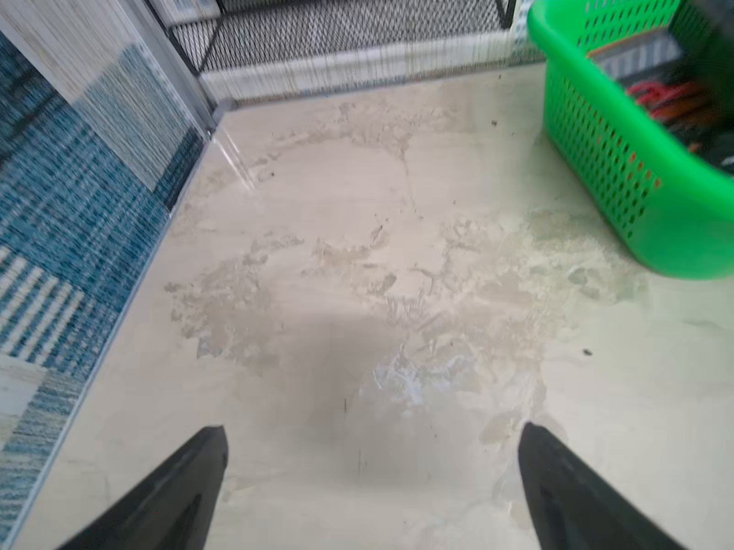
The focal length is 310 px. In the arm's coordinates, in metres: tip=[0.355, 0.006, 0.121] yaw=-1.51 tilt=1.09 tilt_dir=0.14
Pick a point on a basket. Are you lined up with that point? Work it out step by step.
Basket: pixel (698, 226)
Where the gripper would land, going straight down: (403, 470)
Error right in the picture ≈ 0.166 m
Error up in the picture ≈ 0.096 m
Picture right, in the arm's axes = (cos(yaw), sin(yaw)) = (cos(-1.51), sin(-1.51)) = (0.061, -0.998)
Picture up, in the arm's axes = (-sin(yaw), cos(yaw)) = (0.998, 0.061)
Move = error right × picture right + error up × picture up = 0.166 × (0.061, -0.998) + 0.096 × (0.998, 0.061) = (0.106, -0.160) m
Target = tip + move = (0.355, 0.006) + (0.106, -0.160) = (0.461, -0.154) m
Length of the move = √(0.106² + (-0.160)²) = 0.192 m
Lined up (within 0.02 m)? 0.192 ≥ 0.02, so no
